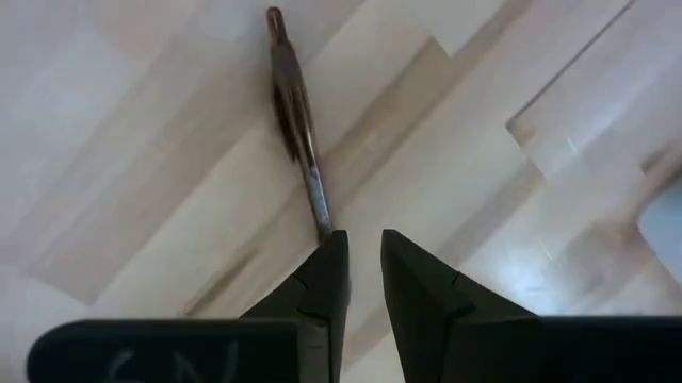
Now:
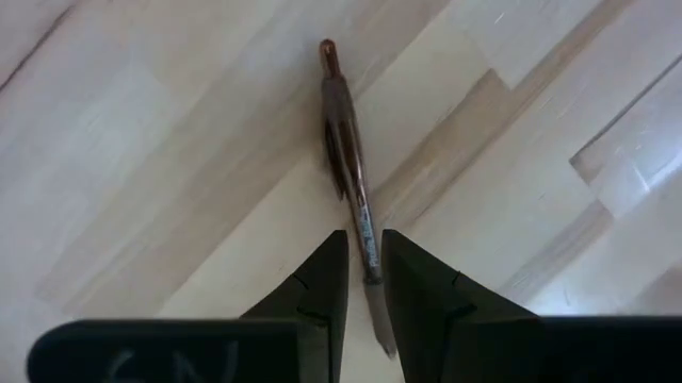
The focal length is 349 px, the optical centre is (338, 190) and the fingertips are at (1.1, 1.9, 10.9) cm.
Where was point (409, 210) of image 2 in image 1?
[356, 172]
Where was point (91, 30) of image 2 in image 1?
out of view
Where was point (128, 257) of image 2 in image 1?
[90, 220]
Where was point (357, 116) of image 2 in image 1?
[305, 83]
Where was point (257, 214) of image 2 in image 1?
[215, 176]
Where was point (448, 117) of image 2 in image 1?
[393, 83]
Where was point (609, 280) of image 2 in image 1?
[540, 233]
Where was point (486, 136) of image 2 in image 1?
[428, 101]
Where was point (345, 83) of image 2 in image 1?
[293, 50]
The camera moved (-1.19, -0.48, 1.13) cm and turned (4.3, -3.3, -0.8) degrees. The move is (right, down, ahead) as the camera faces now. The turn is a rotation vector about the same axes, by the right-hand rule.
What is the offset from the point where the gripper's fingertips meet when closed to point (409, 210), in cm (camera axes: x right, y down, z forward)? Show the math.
Match in image 1: (356, 172)
Lens distortion: small
Corrected for the turn = (356, 172) rotated by (-4.3, 3.3, 0.8) degrees = (376, 199)
Shift in x = 376 - 409 = -33 px
Pixels from centre = 376 - 338 = 38 px
Depth = (focal length * move right - pixels from centre * move ahead) / shift = (349 * (-1.19) - 38 * 1.13) / (-33) = (-415.31 - 42.94) / (-33) = -458.25 / (-33) = 13.9 cm
Right of the camera = (x - centre x) * depth / focal length = (409 - 338) * 13.9 / 349 = 2.8 cm
Down from the camera = (y - centre y) * depth / focal length = (210 - 190) * 13.9 / 349 = 0.8 cm
From the fingertips = (right, down, depth) - fingertips = (2.8, 0.8, 13.9) - (1.1, 1.9, 10.9) = (1.7, -1.1, 3.0) cm
Between the fingers? no
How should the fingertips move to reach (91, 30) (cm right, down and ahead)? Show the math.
Match in image 1: out of view, so can't triangulate
Depth: about 11.6 cm
Right of the camera: about -8.4 cm
Down from the camera: about -5.4 cm
From the fingertips = (right, down, depth) - fingertips = (-8.4, -5.4, 11.6) - (1.1, 1.9, 10.9) = (-9.5, -7.3, 0.7) cm
Between the fingers? no
